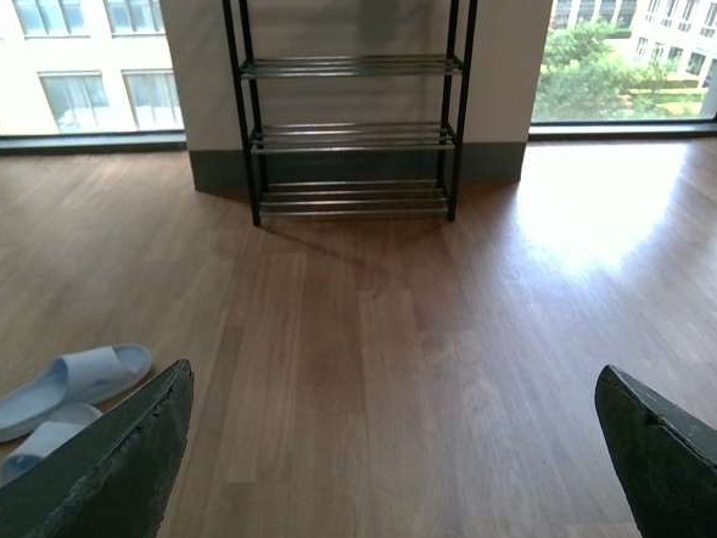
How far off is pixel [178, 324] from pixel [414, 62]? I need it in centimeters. Around 87 cm
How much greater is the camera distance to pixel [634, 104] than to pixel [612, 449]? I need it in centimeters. Around 172 cm
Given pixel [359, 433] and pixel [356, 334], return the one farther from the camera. Pixel [356, 334]
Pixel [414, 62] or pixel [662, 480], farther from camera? Pixel [414, 62]
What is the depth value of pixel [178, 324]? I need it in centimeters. Around 91 cm
